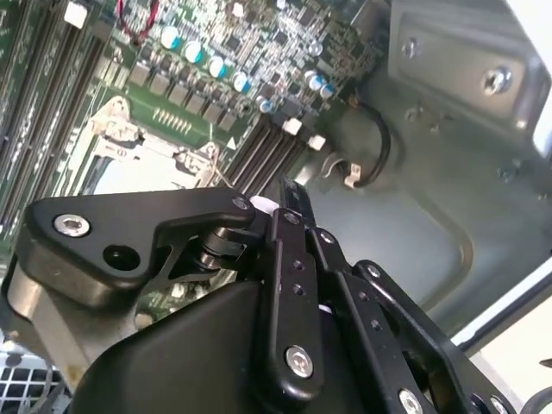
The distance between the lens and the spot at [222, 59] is 17.7 cm.
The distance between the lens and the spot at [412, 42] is 13.3 cm.
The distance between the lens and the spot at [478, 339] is 11.6 cm.
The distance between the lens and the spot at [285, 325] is 6.9 cm.
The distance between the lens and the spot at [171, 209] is 8.9 cm.
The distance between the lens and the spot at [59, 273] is 6.3 cm.
